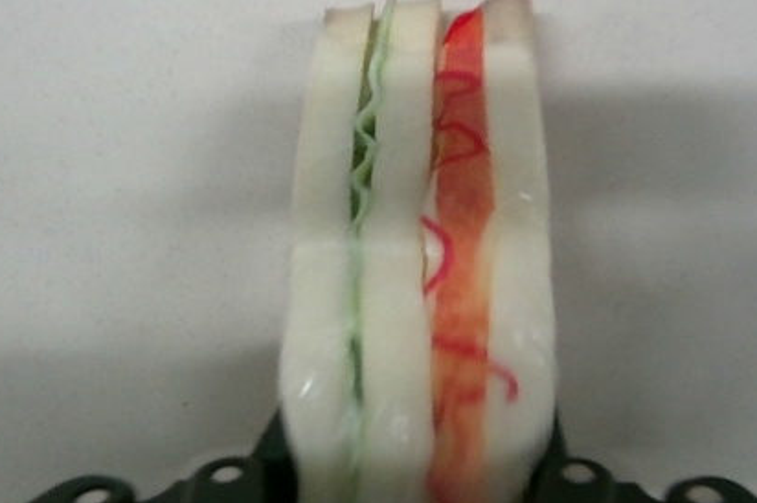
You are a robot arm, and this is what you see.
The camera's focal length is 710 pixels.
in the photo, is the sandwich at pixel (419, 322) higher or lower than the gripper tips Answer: In the photo, the sandwich at pixel (419, 322) appears higher than the gripper tips.
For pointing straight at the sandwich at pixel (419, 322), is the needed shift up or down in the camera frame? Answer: Looks like up.
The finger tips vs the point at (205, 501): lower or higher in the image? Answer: The finger tips are higher in the image.
